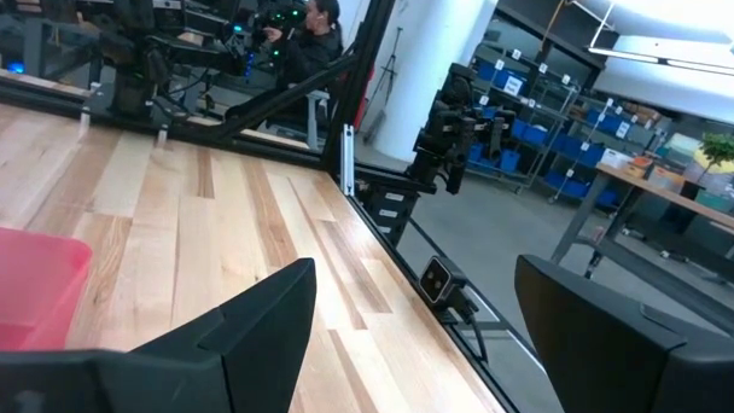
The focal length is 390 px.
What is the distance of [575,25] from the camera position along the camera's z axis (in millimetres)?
4347

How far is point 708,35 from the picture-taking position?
374.9 centimetres

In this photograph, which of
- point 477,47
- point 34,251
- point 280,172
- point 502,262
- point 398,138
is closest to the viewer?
point 34,251

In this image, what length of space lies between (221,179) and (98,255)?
0.25 meters

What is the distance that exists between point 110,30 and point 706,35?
16.901ft

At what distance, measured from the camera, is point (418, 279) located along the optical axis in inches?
20.17

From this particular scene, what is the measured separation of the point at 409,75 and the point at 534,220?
1.95 metres

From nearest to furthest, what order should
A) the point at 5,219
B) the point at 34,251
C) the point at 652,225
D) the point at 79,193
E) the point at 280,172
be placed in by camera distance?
the point at 34,251, the point at 5,219, the point at 79,193, the point at 280,172, the point at 652,225

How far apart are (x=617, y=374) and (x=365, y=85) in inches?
28.54

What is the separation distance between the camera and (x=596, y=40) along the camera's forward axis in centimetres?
440.7

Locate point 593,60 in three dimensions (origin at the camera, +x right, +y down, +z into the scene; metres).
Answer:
(2.648, -1.703, 4.459)

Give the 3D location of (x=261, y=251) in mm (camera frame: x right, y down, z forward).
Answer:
(-117, 50, 439)

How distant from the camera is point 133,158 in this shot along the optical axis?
529 mm

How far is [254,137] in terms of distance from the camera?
0.74 meters

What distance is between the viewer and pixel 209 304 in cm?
33.3

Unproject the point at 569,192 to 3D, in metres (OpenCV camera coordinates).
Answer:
(2.430, -0.167, 4.611)

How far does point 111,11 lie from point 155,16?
48 millimetres

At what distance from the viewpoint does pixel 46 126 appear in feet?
1.73

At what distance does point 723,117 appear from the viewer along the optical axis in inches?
144.29

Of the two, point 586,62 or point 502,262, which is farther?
point 586,62

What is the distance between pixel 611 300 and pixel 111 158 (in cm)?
57.8

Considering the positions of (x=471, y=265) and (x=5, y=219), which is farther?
(x=471, y=265)

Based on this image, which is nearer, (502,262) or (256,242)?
(256,242)
